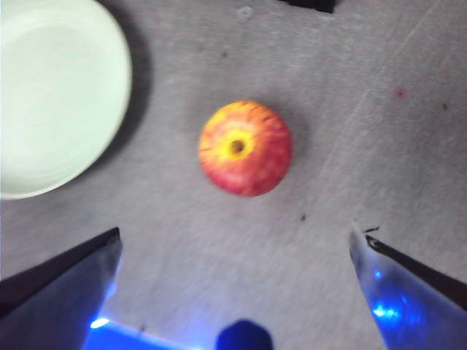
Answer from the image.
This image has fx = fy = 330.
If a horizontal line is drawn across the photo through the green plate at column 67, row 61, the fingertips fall below it.
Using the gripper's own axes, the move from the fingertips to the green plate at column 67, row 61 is 16.8 centimetres to the left, 5.8 centimetres up and 22.7 centimetres forward.
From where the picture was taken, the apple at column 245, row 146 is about 23.1 centimetres away.
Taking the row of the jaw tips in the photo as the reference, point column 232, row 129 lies above it.
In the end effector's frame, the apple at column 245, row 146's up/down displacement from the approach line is 0.7 centimetres up.
